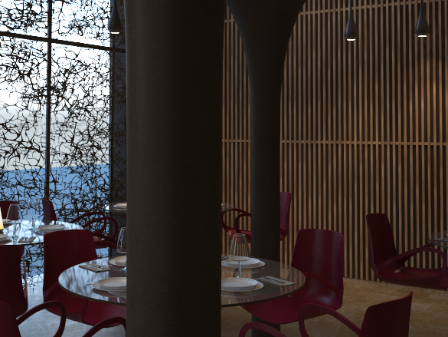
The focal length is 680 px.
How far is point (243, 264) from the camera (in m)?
4.965
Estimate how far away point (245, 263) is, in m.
4.958
